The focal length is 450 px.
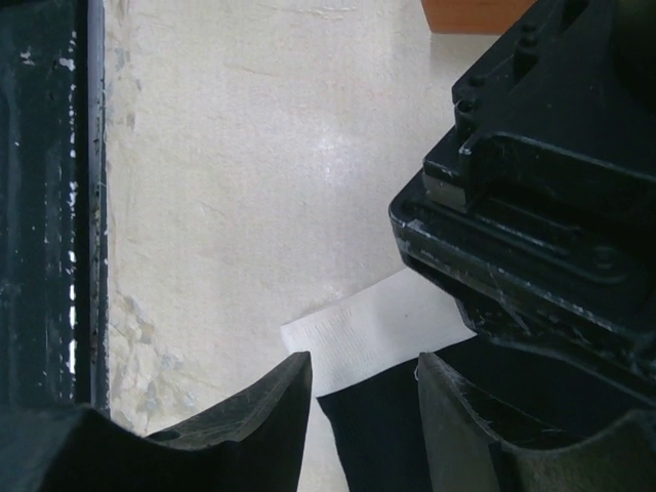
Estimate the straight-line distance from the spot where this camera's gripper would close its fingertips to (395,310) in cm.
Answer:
5.8

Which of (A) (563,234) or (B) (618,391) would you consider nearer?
(A) (563,234)

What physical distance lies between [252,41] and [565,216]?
0.657 ft

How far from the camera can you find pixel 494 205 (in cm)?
8.0

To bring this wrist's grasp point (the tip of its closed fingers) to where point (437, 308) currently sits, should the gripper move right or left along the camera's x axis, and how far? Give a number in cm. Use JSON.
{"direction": "right", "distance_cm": 3.7}

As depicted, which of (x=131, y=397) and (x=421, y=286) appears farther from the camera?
(x=131, y=397)

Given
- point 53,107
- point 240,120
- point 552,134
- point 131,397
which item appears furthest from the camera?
point 53,107

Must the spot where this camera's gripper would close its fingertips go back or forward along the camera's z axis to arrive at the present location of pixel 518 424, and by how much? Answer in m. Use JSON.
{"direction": "back", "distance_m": 0.067}

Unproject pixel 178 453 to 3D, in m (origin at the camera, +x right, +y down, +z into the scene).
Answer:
(-0.014, 0.020, 0.044)

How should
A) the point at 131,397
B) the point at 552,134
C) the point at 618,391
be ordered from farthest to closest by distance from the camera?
1. the point at 131,397
2. the point at 618,391
3. the point at 552,134

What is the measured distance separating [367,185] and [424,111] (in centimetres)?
4.2

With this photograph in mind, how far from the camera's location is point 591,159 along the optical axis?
0.059 m

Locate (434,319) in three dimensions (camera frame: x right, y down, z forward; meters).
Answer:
(0.047, 0.032, 0.193)

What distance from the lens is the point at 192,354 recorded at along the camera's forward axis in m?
0.239

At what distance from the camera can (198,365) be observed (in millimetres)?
238

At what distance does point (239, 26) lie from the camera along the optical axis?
23.2 cm

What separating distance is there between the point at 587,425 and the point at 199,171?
0.214m

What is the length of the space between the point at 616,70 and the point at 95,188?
0.266 metres

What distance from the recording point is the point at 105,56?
26.5cm

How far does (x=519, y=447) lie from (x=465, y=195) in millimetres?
41

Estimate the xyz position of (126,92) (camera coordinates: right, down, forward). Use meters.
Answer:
(-0.111, -0.085, 0.259)

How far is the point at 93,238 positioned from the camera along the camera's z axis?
26.6 cm

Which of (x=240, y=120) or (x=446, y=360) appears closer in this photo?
(x=446, y=360)

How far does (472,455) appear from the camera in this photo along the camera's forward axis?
0.223 feet

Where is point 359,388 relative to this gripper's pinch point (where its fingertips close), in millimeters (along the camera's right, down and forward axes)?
(3, 26, 53)

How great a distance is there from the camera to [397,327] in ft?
0.652

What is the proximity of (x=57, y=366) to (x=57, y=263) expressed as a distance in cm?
5.9
